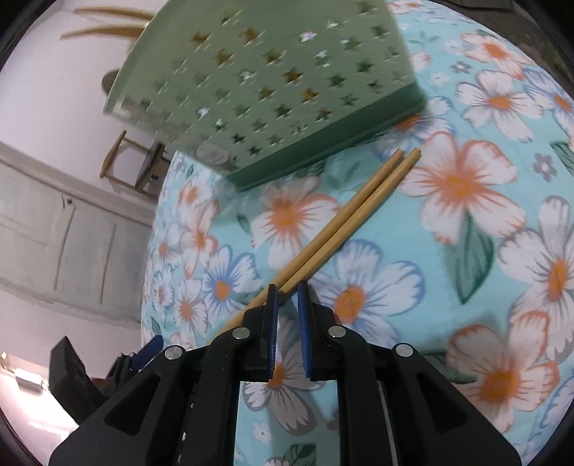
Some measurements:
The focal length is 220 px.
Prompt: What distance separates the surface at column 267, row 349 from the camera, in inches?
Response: About 2.9 inches.

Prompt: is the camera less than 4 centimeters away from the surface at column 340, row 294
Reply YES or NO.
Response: NO

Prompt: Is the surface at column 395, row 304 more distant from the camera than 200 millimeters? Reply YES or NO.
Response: NO

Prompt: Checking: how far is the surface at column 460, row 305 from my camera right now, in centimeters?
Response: 6.9 centimeters or so.

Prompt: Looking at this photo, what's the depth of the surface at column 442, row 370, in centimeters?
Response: 6.4 centimeters from the camera.

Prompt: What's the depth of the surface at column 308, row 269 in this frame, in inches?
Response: It's roughly 4.6 inches from the lens.

